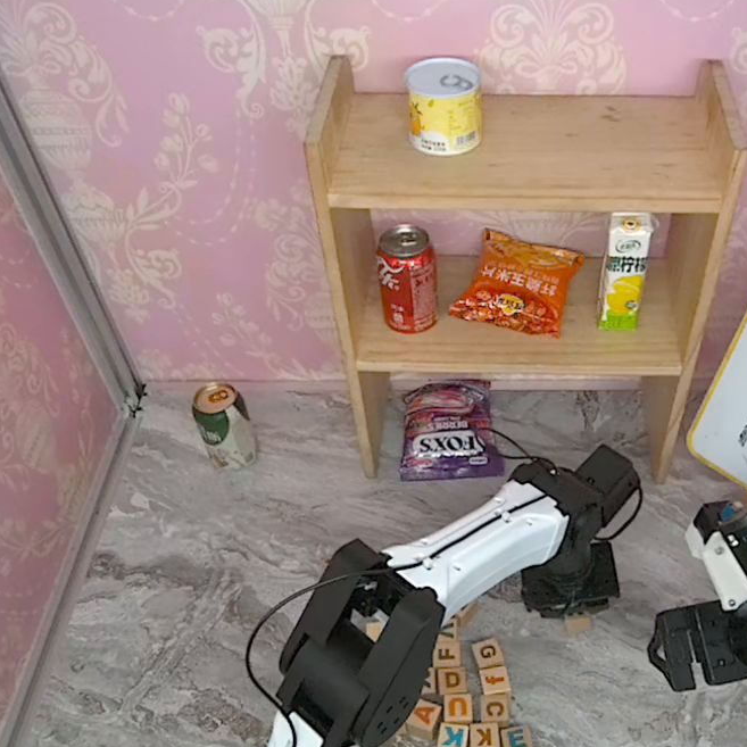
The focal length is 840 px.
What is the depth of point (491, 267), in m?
0.996
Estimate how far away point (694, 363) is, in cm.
95.1
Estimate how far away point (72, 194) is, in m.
1.028
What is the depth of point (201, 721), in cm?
91.6
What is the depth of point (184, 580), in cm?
103.2
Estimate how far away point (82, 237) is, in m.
1.071
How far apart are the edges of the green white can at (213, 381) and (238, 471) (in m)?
0.121
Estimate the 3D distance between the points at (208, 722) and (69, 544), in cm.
37.0
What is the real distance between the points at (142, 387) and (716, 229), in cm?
86.8
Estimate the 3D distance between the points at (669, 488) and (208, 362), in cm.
68.3
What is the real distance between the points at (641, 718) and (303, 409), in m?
0.633
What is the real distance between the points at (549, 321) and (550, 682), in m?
0.410
